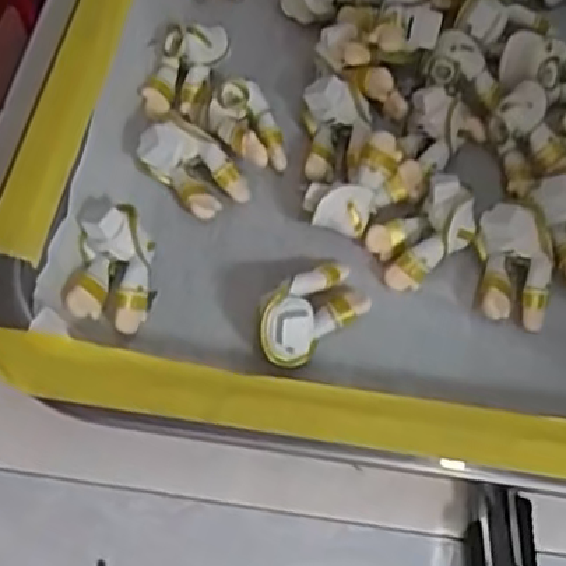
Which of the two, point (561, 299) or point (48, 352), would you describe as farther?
point (561, 299)

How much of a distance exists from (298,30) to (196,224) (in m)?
0.075

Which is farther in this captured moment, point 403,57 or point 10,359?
point 403,57

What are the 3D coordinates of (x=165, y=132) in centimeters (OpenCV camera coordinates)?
(-3.1, -4.0, 22.4)

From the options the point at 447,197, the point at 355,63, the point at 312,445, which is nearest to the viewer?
the point at 312,445

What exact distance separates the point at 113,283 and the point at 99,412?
43 millimetres

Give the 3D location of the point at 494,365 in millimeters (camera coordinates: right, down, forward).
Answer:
(54, 21, 208)

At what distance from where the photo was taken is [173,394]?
187 millimetres

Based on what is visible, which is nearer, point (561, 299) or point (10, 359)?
point (10, 359)

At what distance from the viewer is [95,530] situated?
193 millimetres

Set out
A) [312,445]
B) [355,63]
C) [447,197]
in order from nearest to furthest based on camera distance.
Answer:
[312,445] → [447,197] → [355,63]

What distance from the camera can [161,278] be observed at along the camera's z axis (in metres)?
0.225

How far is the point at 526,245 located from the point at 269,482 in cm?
8.7

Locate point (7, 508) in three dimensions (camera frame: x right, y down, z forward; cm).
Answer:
(-6.4, 5.3, 19.5)

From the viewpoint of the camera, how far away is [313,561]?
0.189 meters

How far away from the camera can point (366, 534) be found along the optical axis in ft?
0.626

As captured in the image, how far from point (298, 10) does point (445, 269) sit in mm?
95

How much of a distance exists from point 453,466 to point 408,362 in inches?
1.48

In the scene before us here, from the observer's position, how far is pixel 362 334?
0.697ft

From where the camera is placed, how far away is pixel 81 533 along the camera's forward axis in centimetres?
19.2

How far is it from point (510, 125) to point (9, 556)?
0.168m

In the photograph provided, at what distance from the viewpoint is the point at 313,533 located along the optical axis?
0.629ft

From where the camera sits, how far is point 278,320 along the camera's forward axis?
19.8cm
